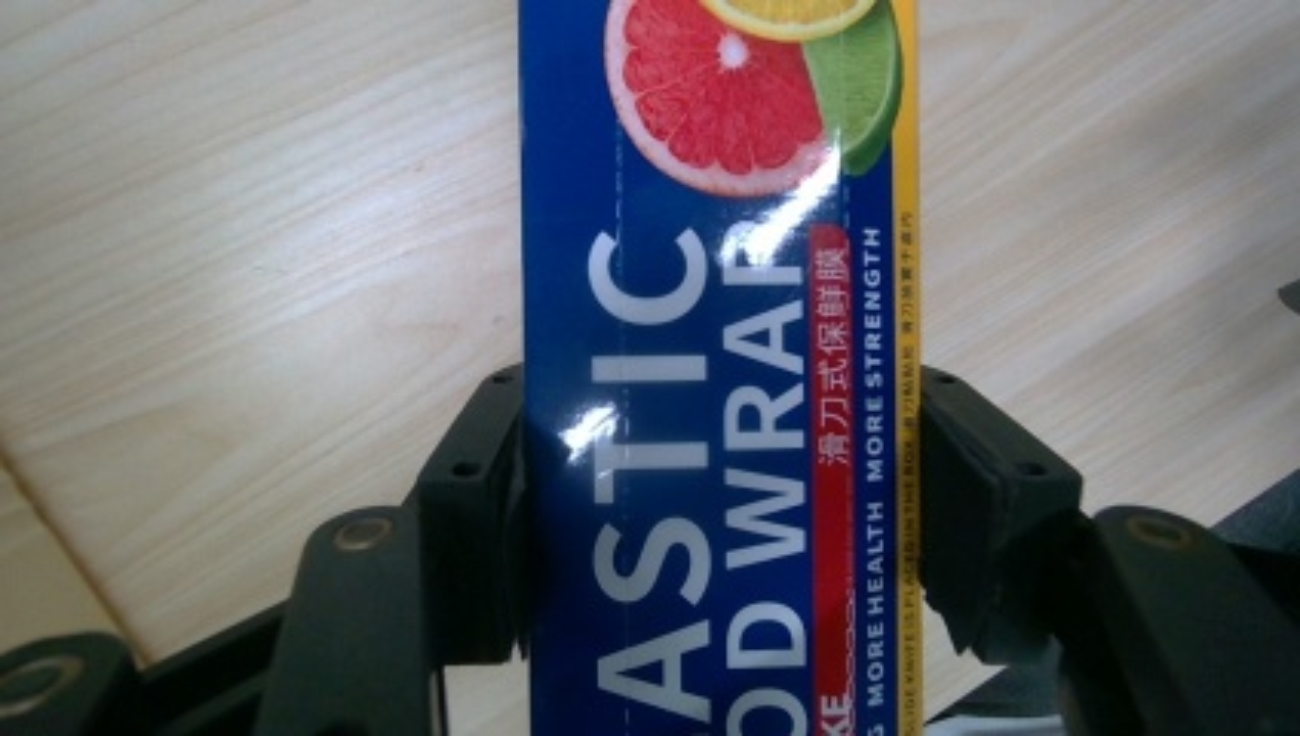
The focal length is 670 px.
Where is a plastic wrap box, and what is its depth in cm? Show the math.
Position in the image: (712, 400)
Edges: (527, 370), (916, 364)
Apparent size = sqrt((916 - 527)^2 + (370 - 364)^2) = 389 px
True size ≈ 4.9 cm
Depth = focal length * true size / apparent size = 670 * 4.9 / 389 = 8.4 cm
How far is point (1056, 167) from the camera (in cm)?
26.4
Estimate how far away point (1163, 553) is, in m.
0.062
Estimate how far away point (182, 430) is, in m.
0.209
